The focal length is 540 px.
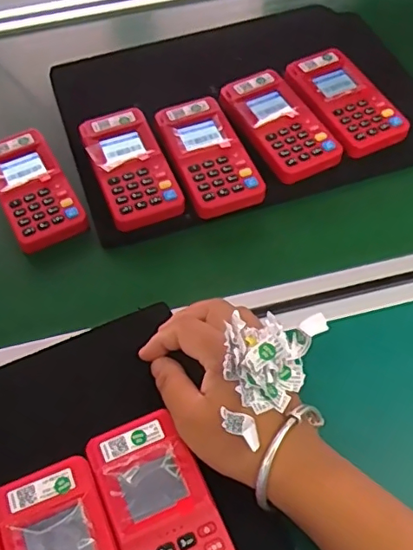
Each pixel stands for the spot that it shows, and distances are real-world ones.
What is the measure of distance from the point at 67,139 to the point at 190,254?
160 millimetres

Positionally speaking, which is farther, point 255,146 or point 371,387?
point 255,146

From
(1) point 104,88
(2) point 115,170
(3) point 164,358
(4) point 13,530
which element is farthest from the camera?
(1) point 104,88

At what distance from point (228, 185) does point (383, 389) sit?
19.9 cm

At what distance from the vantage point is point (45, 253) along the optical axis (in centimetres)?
45.0

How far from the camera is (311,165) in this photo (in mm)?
479

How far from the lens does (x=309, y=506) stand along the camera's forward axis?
1.022ft

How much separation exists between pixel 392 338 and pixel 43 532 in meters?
0.277

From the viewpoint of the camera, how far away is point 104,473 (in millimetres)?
323

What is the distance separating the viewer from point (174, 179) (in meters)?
0.458

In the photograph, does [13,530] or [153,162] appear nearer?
[13,530]

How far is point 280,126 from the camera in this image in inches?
19.36

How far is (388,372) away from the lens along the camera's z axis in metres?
0.402

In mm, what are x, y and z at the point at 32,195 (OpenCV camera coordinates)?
(-148, -68, 452)

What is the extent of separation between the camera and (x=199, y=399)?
33.2 cm

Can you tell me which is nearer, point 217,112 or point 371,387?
point 371,387

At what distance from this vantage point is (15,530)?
303mm

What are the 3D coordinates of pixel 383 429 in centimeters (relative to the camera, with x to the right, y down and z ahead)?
(11.9, 10.4, 37.6)

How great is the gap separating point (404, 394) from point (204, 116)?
0.287 metres

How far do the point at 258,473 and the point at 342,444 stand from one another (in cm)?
8.1

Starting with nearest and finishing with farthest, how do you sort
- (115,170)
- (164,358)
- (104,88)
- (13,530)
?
1. (13,530)
2. (164,358)
3. (115,170)
4. (104,88)

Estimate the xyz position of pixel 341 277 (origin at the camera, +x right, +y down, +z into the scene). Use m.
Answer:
(0.107, 0.002, 0.443)

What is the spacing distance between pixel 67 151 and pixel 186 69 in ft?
0.558
